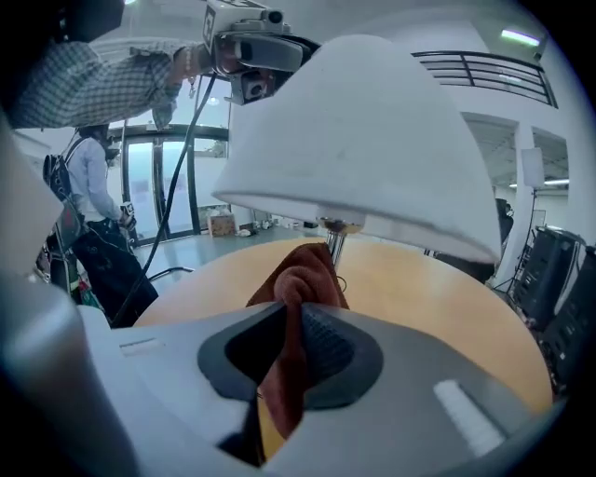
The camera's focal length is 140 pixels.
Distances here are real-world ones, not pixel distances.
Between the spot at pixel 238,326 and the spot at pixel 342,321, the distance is 0.2 ft.
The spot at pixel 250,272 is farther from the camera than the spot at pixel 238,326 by 1.1 ft.
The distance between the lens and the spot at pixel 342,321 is 0.2 ft.
